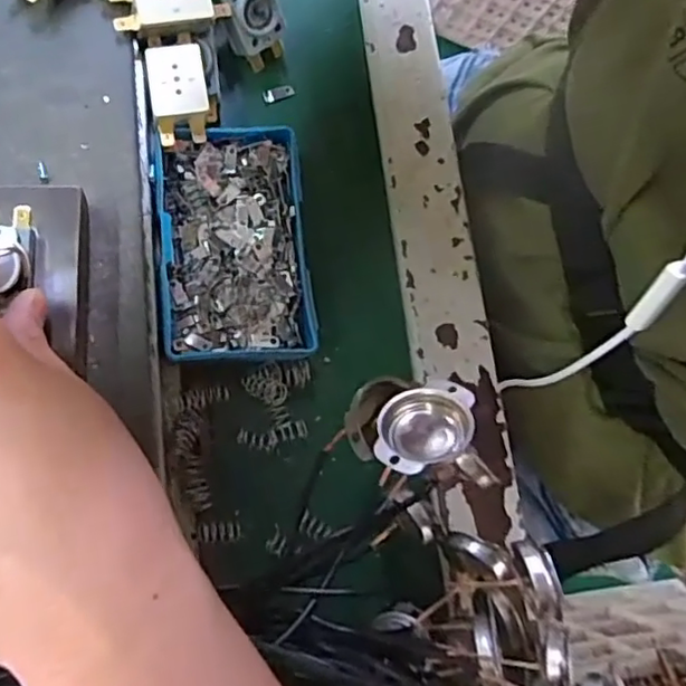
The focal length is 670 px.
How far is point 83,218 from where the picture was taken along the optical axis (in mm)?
267

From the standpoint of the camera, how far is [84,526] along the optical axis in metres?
0.175

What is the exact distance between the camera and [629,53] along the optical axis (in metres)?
0.301

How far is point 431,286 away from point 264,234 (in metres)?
0.089

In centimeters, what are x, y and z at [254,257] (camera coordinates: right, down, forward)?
(-4.6, -4.4, 32.7)

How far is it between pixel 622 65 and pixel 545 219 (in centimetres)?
8.8

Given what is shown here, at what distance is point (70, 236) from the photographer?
0.263 m

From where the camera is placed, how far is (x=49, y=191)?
0.862ft

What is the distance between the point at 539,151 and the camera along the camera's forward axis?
380 millimetres

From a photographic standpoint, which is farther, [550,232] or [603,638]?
[603,638]

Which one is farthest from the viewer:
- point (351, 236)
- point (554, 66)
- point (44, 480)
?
point (554, 66)

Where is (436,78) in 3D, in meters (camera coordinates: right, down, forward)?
(0.047, -0.147, 0.377)

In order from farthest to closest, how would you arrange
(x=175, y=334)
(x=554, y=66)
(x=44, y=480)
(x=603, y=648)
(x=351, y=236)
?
(x=603, y=648)
(x=554, y=66)
(x=351, y=236)
(x=175, y=334)
(x=44, y=480)

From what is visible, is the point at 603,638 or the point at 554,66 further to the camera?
the point at 603,638

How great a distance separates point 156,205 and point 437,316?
0.150m

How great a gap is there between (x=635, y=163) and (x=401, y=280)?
109 millimetres

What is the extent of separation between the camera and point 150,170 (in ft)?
1.010

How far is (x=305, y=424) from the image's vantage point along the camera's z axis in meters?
0.331

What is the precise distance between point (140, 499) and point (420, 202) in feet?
0.759

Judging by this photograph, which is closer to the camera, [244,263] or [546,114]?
[244,263]

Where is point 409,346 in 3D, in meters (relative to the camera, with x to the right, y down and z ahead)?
(0.027, -0.001, 0.350)

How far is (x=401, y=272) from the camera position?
35.4 cm

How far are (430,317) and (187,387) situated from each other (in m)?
0.127
